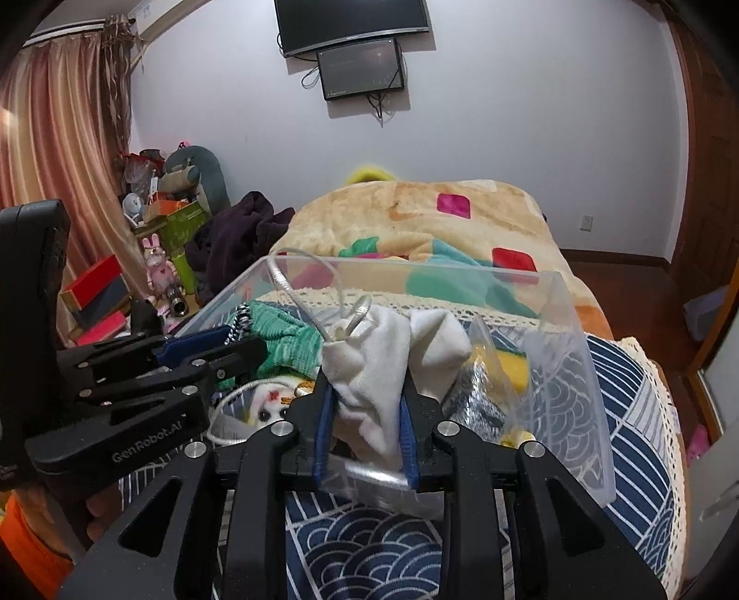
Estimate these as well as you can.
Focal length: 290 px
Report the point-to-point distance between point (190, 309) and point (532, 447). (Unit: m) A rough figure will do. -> 1.00
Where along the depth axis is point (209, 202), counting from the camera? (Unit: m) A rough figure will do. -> 1.44
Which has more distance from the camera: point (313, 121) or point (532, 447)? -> point (313, 121)
